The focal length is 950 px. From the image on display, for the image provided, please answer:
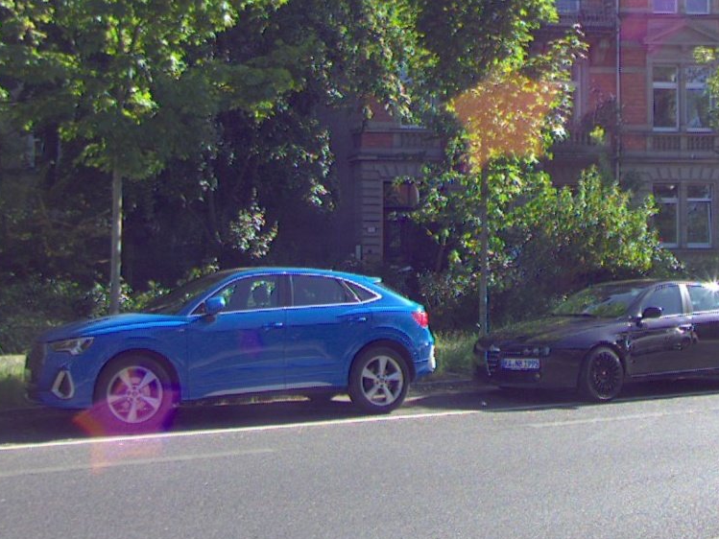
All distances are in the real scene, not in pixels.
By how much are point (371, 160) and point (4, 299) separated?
17.6 meters

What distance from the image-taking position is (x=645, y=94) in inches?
1244

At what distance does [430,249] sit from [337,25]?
198 inches

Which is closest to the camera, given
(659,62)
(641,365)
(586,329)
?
(586,329)

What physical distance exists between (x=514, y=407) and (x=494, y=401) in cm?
42

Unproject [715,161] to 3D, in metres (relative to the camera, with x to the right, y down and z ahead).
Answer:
(12.02, -3.50, 31.76)

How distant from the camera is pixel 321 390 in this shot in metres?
10.7

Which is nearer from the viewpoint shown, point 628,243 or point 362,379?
point 362,379

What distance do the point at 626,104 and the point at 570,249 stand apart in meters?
12.5

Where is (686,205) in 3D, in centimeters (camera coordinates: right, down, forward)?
(1155, -216, 3326)

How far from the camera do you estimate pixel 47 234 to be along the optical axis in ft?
54.3

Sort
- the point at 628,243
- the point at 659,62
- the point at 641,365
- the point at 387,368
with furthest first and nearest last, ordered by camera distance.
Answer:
1. the point at 659,62
2. the point at 628,243
3. the point at 641,365
4. the point at 387,368

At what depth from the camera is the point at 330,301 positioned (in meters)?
10.1

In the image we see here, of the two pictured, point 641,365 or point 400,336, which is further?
point 641,365

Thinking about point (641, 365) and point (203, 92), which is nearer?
point (203, 92)

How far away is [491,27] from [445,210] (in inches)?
293

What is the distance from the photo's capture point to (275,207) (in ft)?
122

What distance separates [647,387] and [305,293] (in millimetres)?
4176

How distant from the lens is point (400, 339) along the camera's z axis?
1061cm

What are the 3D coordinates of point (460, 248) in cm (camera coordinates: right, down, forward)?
(198, -39, 1845)

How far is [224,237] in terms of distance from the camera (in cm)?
1937

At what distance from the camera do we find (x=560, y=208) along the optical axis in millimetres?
19542

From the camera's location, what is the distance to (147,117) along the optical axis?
36.8ft
